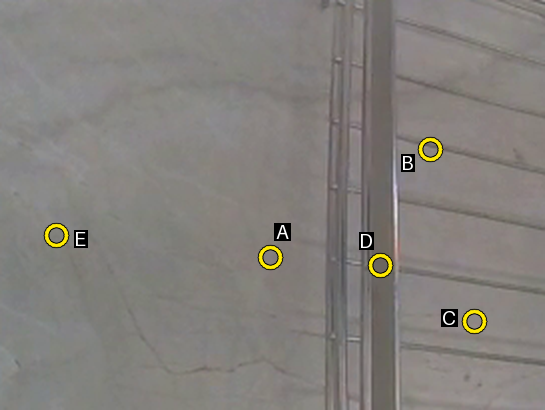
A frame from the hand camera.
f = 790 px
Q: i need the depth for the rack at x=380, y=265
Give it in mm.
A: 199
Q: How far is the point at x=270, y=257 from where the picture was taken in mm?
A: 310
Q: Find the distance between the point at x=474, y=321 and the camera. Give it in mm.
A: 325
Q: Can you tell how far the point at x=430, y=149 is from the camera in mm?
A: 357
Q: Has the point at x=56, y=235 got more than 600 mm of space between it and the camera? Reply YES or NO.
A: NO
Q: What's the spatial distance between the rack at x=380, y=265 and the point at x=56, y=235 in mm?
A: 135
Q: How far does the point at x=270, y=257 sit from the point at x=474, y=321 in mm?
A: 92
